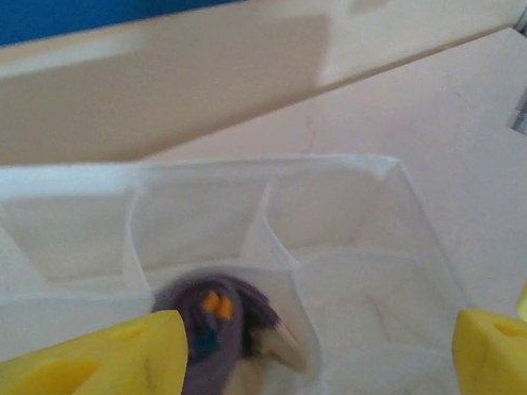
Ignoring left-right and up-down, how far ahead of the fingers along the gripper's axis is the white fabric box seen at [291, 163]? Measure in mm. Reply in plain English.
The approach depth from the fingertips to the white fabric box seen at [291, 163] is about 180 mm.
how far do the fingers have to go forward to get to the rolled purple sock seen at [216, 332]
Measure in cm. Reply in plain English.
The remaining forward travel before the fingers are even with the rolled purple sock seen at [216, 332] is 7.6 cm.
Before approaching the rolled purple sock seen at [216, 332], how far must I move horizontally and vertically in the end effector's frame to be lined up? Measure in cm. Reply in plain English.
In the gripper's frame, pointing the fingers straight at the rolled purple sock seen at [216, 332] calls for a shift of 4.7 cm to the left and 8.0 cm down.
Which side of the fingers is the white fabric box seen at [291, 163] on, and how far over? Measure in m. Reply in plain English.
The lateral move that lines the hand up with the white fabric box seen at [291, 163] is 0.017 m to the left.
